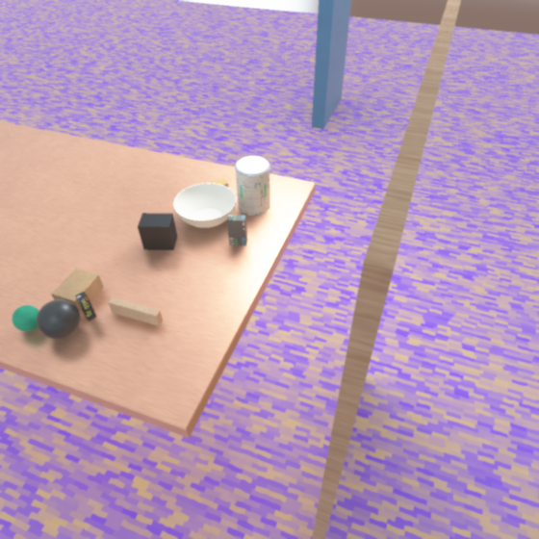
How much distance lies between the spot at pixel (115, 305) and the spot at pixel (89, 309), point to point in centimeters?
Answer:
about 4cm
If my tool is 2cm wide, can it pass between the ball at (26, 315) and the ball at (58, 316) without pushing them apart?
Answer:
nope
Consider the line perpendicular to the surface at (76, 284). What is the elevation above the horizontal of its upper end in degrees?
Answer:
about 90°
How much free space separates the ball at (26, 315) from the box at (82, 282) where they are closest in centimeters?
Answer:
about 3cm
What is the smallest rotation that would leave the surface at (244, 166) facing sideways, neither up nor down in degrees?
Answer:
about 89°
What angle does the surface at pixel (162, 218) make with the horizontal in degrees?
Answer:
about 0°
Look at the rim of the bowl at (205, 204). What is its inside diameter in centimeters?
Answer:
about 13cm
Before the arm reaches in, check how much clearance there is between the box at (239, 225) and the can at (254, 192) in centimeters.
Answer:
about 8cm
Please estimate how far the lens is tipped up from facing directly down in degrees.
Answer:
about 45°
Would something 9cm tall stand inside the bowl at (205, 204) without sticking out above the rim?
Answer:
nope
